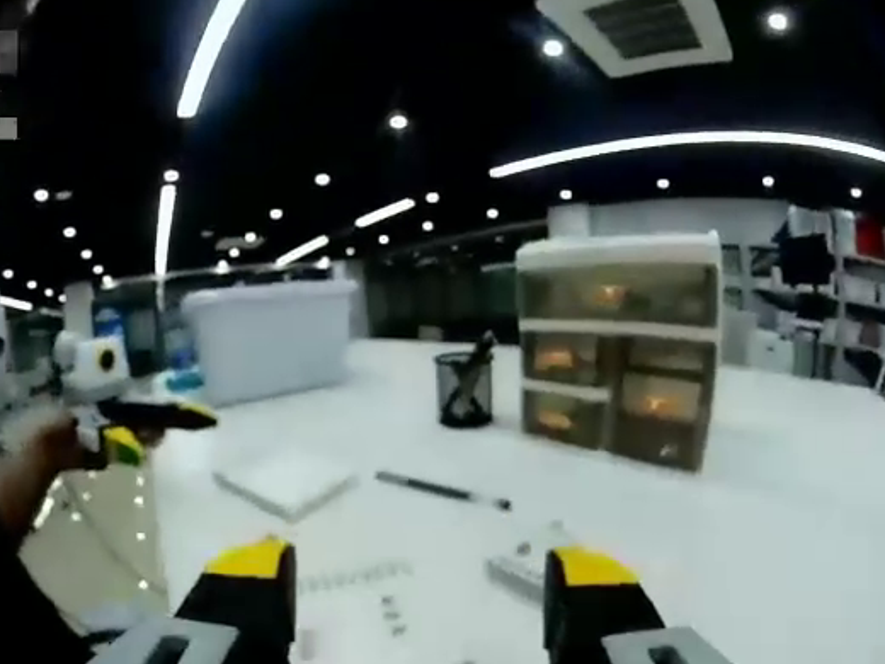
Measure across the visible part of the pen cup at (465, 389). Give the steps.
Actual span ≈ 6.6 cm
Opposite edges: (438, 389), (491, 389)
Span in the image = 491 - 438 = 53 px
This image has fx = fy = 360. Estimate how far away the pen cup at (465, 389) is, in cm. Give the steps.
Distance from the camera = focal length * actual span / span in the image = 360 * 6.6 / 53 = 44.8 cm
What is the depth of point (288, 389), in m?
0.733
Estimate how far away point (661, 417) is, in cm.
27.0
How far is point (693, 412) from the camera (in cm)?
24.2
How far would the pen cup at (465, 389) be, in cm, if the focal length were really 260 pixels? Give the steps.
Distance from the camera = focal length * actual span / span in the image = 260 * 6.6 / 53 = 32.4 cm
